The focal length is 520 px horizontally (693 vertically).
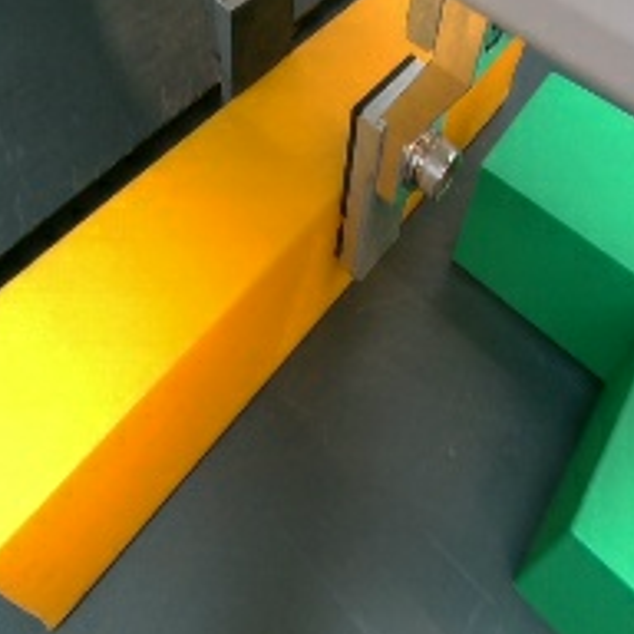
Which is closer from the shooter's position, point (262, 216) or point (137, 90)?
point (262, 216)

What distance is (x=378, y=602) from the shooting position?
0.12m

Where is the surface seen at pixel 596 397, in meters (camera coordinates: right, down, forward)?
(0.076, 0.017, 0.149)

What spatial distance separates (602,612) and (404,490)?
44mm

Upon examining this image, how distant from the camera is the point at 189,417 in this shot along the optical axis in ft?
0.37

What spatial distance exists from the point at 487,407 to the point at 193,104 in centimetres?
12.8

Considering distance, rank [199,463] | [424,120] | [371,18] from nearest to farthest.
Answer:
[424,120] < [199,463] < [371,18]

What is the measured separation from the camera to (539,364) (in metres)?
0.15

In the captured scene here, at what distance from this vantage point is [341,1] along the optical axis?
230 millimetres

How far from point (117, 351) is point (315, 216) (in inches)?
1.92

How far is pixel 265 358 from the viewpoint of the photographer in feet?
0.44

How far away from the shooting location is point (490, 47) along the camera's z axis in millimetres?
98

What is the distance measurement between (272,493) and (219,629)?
0.086ft

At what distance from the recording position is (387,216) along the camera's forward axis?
0.420 feet

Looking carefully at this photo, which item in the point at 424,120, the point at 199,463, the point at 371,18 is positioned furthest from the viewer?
the point at 371,18

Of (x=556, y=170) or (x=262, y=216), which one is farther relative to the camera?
(x=556, y=170)

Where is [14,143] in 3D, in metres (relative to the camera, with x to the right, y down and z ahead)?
(-0.089, -0.038, 0.144)

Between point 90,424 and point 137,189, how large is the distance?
0.146 feet

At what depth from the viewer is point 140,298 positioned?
4.08 inches

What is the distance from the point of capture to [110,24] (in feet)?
0.53

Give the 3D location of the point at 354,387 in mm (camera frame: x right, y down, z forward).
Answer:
(10, 15, 144)

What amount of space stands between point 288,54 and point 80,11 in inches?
2.69

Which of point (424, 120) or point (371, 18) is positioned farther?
point (371, 18)
